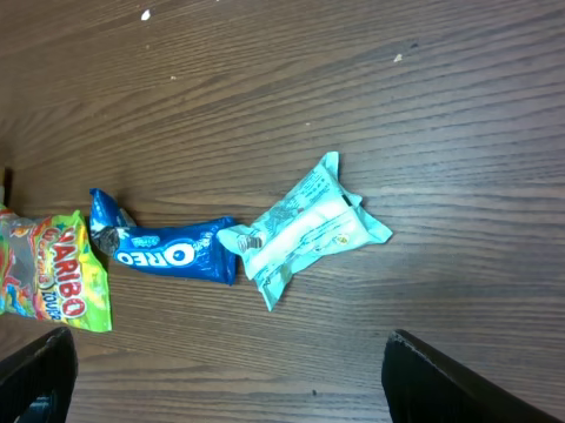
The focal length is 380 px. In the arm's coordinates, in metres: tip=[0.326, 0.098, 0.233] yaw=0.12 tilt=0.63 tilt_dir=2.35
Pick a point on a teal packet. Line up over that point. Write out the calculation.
Teal packet: pixel (318, 223)
Going straight down, the gripper lands at: (347, 266)
Offset right in the picture ≈ -0.015 m
Offset up in the picture ≈ 0.035 m
Picture right, in the arm's axes = (cos(yaw), sin(yaw)) = (cos(0.12), sin(0.12)) = (0.993, 0.120)
Picture up, in the arm's axes = (-sin(yaw), cos(yaw)) = (-0.120, 0.993)
Move = offset right × picture right + offset up × picture up = -0.015 × (0.993, 0.120) + 0.035 × (-0.120, 0.993) = (-0.019, 0.033) m
Target = tip + move = (0.326, 0.098) + (-0.019, 0.033) = (0.307, 0.131) m
Distance to move = √((-0.019)² + 0.033²) = 0.038 m
Lined up already (within 0.02 m)? 0.038 ≥ 0.02, so no
